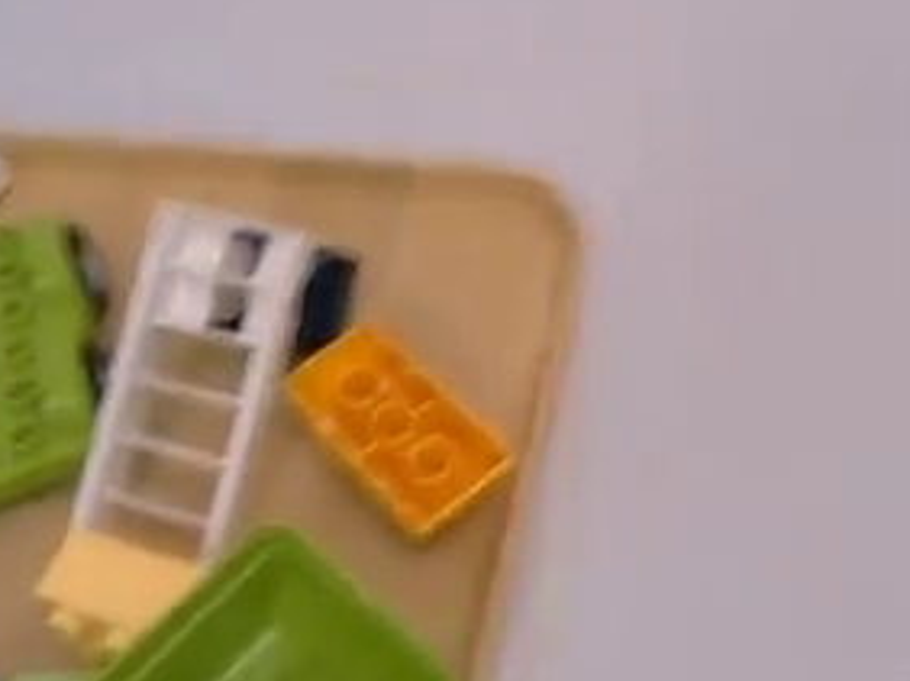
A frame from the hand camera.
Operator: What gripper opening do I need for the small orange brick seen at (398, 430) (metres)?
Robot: I'd say 0.034 meters.
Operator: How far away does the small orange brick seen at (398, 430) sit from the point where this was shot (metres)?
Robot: The depth is 0.338 meters.
